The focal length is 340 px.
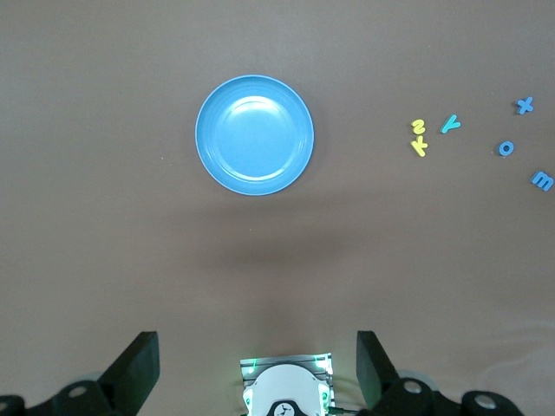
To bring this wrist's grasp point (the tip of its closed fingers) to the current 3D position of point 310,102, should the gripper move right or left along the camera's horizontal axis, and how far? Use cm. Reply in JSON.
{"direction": "right", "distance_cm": 6.2}

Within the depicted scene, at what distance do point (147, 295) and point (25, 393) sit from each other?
0.38 m

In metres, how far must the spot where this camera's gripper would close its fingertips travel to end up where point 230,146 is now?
0.46

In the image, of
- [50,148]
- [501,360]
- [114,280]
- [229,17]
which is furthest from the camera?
[501,360]

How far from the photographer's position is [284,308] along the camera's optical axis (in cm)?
67.8

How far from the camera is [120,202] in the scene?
2.017ft

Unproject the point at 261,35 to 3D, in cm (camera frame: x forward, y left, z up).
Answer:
(54.0, 3.0, 28.6)

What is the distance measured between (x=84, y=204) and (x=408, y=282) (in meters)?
0.64

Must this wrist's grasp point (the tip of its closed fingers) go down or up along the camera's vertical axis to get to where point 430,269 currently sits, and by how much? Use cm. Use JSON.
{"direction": "down", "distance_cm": 5.0}

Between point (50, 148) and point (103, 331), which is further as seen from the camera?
point (103, 331)

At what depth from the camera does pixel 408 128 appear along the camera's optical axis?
1.911 ft

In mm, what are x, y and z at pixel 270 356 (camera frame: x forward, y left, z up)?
(711, 20, -308)

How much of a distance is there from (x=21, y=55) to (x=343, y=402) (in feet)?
2.98

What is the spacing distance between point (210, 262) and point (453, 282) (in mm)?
481

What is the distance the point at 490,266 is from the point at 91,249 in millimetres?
777

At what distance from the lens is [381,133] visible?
585 millimetres

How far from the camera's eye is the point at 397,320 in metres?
0.69

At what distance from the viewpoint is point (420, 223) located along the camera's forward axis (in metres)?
0.63

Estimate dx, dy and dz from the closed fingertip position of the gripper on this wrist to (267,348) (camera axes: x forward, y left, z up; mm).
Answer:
(541, 16, -226)

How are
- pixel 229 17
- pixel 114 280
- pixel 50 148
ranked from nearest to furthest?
1. pixel 229 17
2. pixel 50 148
3. pixel 114 280

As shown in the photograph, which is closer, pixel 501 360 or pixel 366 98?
pixel 366 98

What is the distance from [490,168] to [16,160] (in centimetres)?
85.0

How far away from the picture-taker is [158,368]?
15.6cm

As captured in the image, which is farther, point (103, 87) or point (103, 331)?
point (103, 331)

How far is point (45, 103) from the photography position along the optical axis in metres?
0.57

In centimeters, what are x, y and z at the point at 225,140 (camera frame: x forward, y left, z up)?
(57.9, 9.4, 12.2)

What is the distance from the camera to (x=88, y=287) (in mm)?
662
